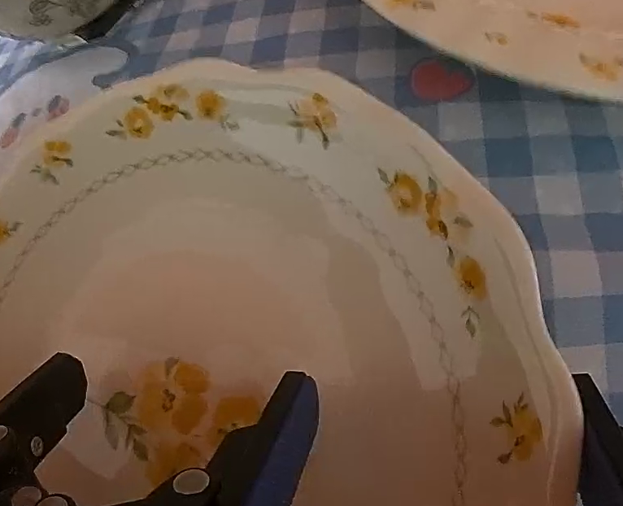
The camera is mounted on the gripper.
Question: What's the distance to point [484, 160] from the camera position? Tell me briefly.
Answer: Point [484, 160] has a depth from the camera of 6.0 inches.

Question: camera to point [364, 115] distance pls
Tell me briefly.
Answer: The distance between the lens and point [364, 115] is 5.0 inches.

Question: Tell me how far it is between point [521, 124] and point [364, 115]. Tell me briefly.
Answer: From point [521, 124] to point [364, 115] it is 2.5 inches.

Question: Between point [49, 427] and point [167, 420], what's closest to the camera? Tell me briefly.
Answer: Weighing point [49, 427] against point [167, 420] for camera distance, the nearer is point [49, 427].

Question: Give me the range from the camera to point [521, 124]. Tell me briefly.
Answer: From the viewpoint of this photo, point [521, 124] is 6.1 inches away.

